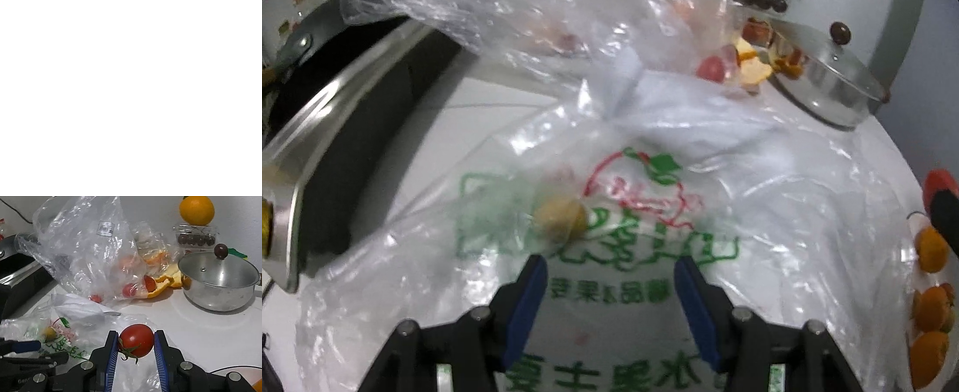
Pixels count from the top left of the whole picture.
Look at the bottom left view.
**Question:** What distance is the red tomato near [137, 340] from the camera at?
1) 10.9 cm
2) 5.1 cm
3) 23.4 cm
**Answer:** 1)

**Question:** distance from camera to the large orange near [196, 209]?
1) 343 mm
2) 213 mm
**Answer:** 1)

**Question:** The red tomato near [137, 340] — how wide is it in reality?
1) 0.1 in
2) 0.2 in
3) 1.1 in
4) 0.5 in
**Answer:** 3)

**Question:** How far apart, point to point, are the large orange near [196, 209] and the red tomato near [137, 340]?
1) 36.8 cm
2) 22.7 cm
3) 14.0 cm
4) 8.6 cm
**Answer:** 1)

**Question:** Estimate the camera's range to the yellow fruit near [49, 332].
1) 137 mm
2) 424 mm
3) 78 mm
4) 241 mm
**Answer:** 4)

